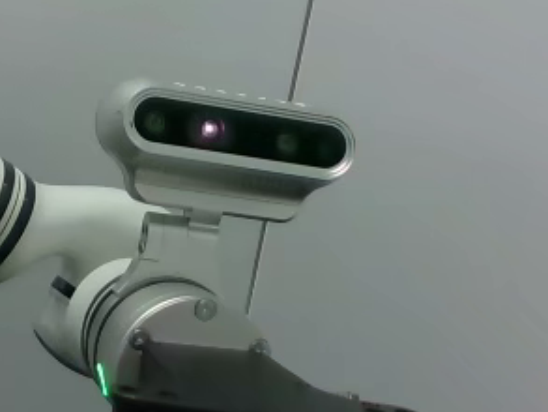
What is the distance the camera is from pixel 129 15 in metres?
0.710

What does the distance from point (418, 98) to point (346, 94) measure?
0.047 metres

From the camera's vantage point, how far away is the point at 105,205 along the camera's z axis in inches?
18.51

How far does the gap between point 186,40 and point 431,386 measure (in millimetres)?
285

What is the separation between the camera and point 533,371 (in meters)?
0.781

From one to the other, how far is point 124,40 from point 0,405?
0.825 ft

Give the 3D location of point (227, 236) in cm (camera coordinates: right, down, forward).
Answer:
(-3.1, 2.0, 74.0)

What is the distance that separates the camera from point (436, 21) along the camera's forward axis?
0.738 meters

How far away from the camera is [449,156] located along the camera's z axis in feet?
2.469

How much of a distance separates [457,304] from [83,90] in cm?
28.5

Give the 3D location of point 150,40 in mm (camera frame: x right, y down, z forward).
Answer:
(-78, -104, 714)

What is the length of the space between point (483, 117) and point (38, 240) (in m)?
0.385

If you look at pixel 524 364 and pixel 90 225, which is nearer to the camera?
pixel 90 225

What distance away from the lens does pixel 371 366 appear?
2.512ft

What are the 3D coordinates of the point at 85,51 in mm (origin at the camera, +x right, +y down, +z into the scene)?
(-118, -97, 710)

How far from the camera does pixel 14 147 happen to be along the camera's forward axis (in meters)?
0.712

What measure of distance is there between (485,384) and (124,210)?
38.7 cm

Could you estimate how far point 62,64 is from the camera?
0.709m

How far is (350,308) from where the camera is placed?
0.758m
